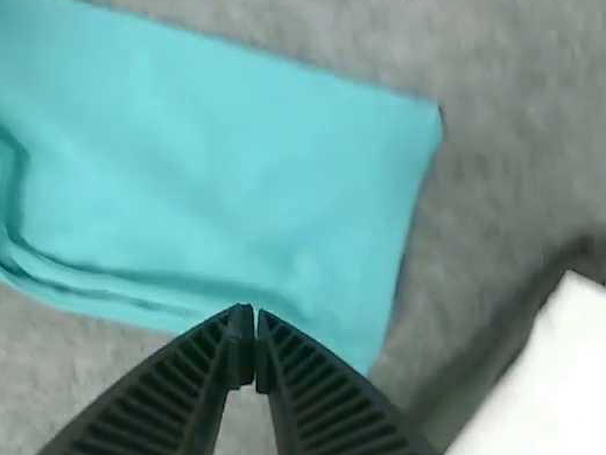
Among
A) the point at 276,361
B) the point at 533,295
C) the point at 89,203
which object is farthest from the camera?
the point at 533,295

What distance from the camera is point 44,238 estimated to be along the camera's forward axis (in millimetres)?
247

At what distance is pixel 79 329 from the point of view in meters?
0.25

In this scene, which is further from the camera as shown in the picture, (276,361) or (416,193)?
(416,193)

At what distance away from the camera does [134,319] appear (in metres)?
0.26

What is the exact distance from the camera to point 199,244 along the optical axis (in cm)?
25.8

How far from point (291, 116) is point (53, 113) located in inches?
4.42

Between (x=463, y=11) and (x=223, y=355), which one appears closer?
(x=223, y=355)

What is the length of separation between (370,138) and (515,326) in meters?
0.12

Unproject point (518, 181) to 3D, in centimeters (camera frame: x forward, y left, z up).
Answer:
(27.7, -11.1, 2.4)

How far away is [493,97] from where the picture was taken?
272 millimetres

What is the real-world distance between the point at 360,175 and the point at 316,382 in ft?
0.57

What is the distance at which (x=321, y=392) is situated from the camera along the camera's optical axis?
0.10 m

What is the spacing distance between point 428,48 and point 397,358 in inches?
6.26

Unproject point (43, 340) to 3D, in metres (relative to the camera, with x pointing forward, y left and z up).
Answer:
(0.252, 0.126, -0.055)

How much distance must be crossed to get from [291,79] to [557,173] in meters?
0.15

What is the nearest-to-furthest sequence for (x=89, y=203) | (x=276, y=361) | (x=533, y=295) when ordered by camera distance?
1. (x=276, y=361)
2. (x=89, y=203)
3. (x=533, y=295)

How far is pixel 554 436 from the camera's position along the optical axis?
0.28 m

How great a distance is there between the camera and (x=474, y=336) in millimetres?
281

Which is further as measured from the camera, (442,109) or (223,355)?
(442,109)

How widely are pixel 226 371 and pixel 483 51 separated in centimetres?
22.3

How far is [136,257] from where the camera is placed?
25.5 centimetres

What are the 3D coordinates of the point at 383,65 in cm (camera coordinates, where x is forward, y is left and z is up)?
(26.4, -4.0, 8.0)
